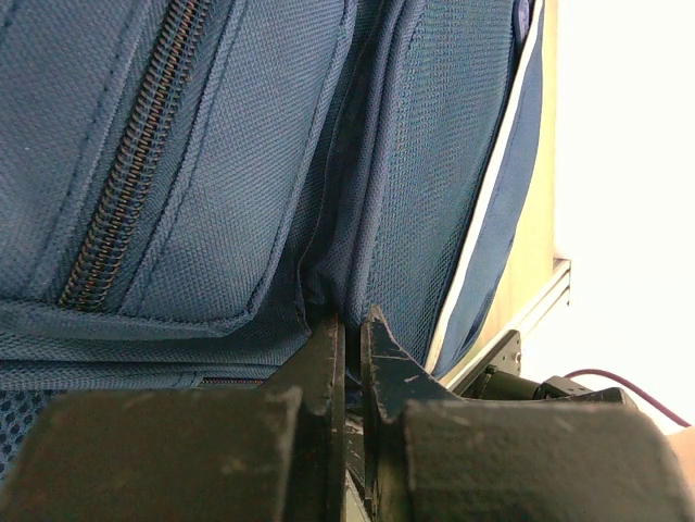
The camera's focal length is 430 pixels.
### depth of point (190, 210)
Approximately 4.3 in.

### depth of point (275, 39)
Approximately 4.4 in.

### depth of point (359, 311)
Approximately 5.1 in.

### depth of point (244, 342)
Approximately 5.2 in.

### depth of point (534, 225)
Approximately 21.7 in.

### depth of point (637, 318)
Approximately 24.7 in.

